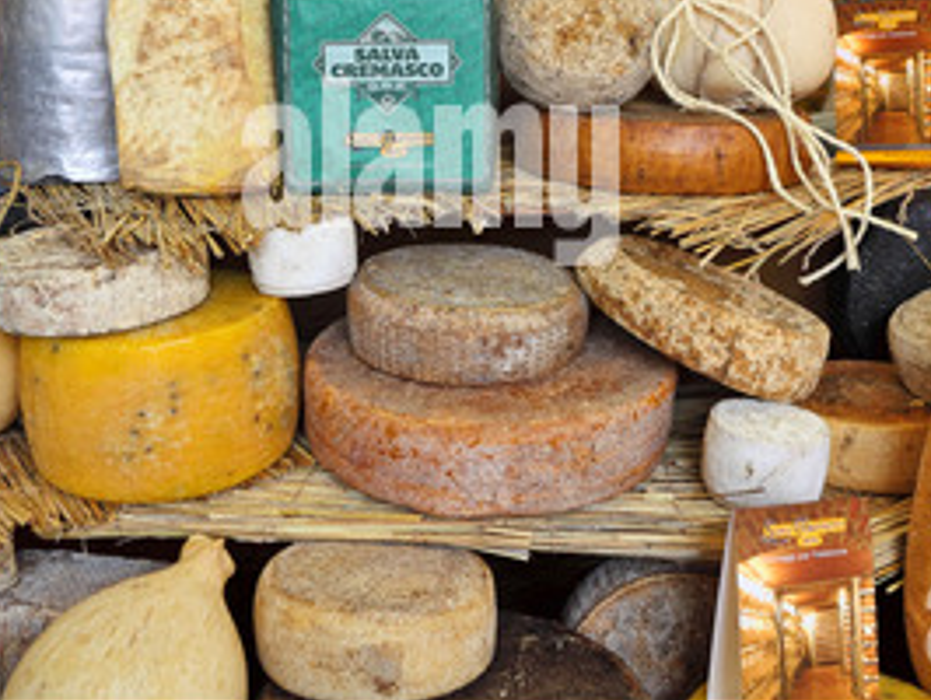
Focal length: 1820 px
Prompt: Estimate the physical length of the small cheese round at 491,432 from the picture.
Response: That's around 0.9ft.

Prompt: What is the depth value of the small cheese round at 491,432?
Response: Close to 4.5ft.

